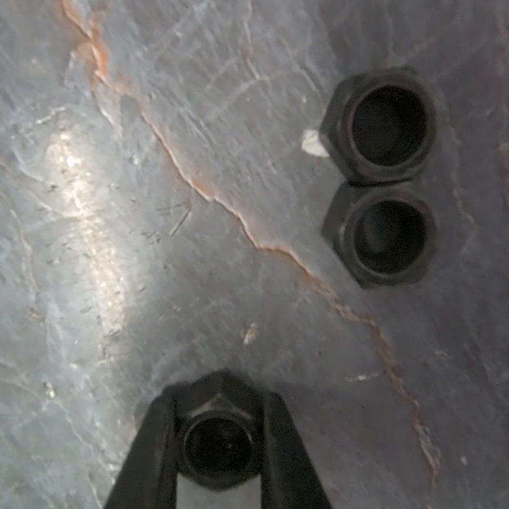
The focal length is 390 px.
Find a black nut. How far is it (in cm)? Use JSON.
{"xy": [379, 119], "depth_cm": 8.6}
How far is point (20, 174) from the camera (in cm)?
9.2
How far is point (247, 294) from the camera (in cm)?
9.4
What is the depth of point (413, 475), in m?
0.10
